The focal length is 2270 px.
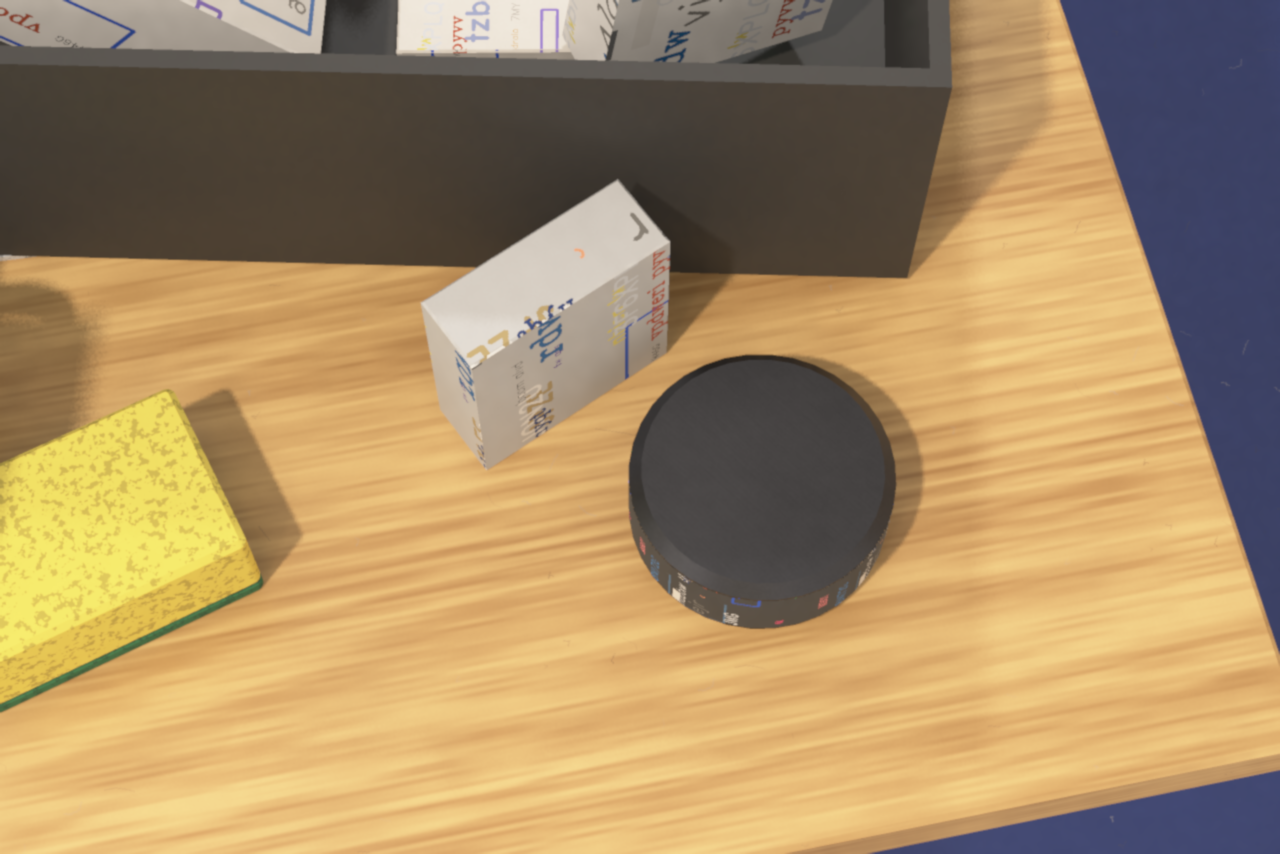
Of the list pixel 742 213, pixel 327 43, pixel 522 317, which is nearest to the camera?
pixel 522 317

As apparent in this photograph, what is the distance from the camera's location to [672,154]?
71.1 cm

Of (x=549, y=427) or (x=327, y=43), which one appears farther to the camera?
(x=327, y=43)

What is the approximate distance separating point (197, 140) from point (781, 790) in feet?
0.897

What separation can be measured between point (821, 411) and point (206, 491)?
0.195m

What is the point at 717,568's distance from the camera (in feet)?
2.305

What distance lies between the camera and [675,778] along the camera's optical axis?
2.333 ft

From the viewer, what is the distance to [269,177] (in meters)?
0.731

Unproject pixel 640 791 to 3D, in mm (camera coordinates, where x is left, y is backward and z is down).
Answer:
(0, -709, 114)

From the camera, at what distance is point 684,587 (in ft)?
2.345

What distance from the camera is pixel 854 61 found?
2.672ft

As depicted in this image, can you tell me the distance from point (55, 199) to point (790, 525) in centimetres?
26.5

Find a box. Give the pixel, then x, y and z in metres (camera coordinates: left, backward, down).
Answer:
(550, 323), at (0.027, -0.692, -0.032)

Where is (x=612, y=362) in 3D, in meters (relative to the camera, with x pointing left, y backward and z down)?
(0.009, -0.748, -0.021)

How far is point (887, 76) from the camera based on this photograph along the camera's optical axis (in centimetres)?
67.4

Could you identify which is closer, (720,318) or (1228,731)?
(1228,731)

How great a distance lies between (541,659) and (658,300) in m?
0.121

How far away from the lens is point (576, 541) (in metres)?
0.744
